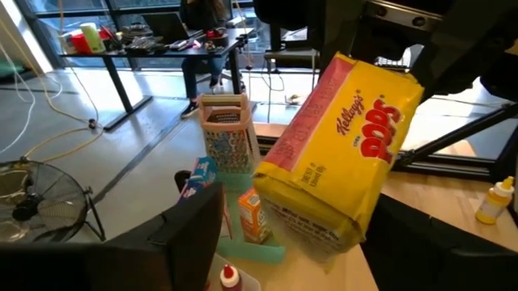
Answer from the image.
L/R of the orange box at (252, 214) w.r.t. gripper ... Left.
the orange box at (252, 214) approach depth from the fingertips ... 12.5 inches.
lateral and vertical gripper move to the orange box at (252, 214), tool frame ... 1.1 inches to the left, then 8.9 inches down.
